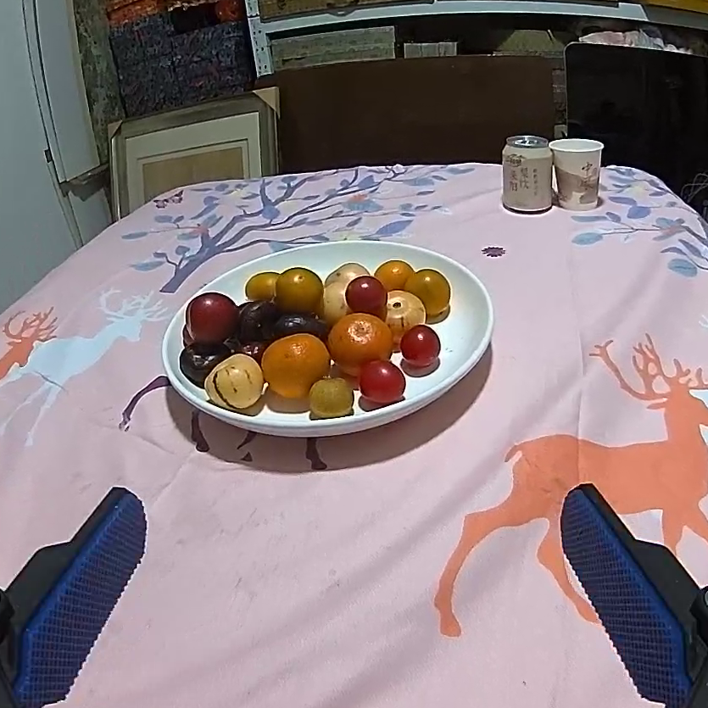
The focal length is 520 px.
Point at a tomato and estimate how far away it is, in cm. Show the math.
Location: (213, 315)
Opposite edges: (186, 318), (238, 318)
Size in the image = 238 − 186 = 52 px
Actual size ≈ 3.8 cm
Depth = focal length × actual size / size in the image = 520 × 3.8 / 52 = 38.0 cm
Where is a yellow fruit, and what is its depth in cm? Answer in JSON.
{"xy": [298, 285], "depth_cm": 37.7}
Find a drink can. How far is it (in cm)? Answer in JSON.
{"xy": [528, 163], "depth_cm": 58.5}
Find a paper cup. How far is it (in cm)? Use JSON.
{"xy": [575, 155], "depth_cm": 57.3}
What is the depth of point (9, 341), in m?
0.485
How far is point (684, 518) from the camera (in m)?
0.235
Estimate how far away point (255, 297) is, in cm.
45.1
